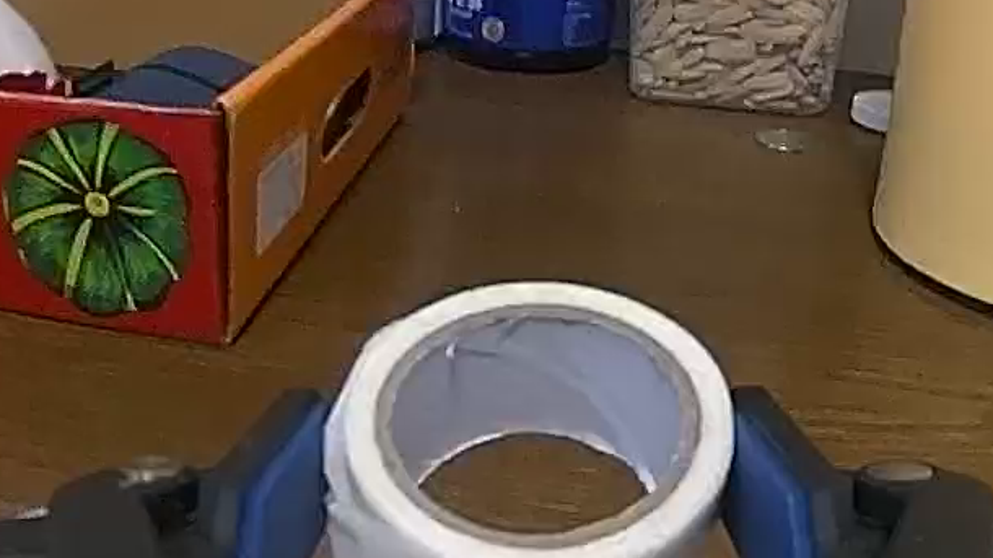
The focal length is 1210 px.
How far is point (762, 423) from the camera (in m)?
0.125
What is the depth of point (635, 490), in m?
0.278
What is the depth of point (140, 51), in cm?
54.4
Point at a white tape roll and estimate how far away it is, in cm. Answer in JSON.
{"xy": [581, 363], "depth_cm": 15.1}
